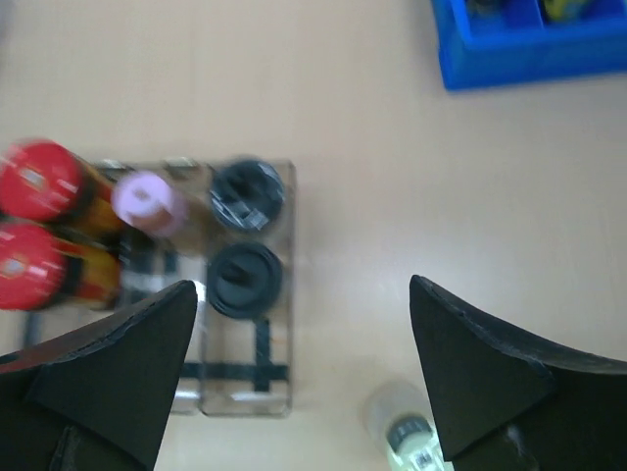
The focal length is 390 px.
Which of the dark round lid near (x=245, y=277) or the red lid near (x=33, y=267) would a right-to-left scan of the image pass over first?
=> the dark round lid
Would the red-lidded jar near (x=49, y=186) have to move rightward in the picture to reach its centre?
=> yes
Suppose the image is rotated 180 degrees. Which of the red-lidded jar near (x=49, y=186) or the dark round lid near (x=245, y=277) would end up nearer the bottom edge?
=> the red-lidded jar
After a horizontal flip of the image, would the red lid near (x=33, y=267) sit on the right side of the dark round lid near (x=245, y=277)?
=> yes
